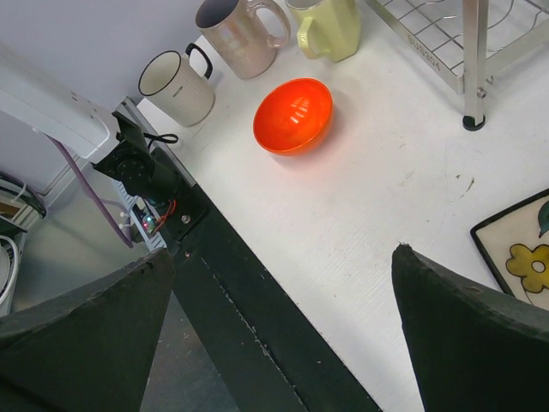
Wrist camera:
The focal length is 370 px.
farthest of the surface at [81, 209] and the black strip at [263, 300]: the surface at [81, 209]
viewer distance to the yellow-green mug at [327, 29]: 48.4 cm
the surface at [155, 322] distance to camera: 13.0 cm
less depth (the tan mug at [238, 35] vs the surface at [93, 181]): the tan mug at [238, 35]
the surface at [304, 306] depth value: 42.8 cm
nearest pick (the surface at [9, 279], the surface at [391, 144]): the surface at [391, 144]
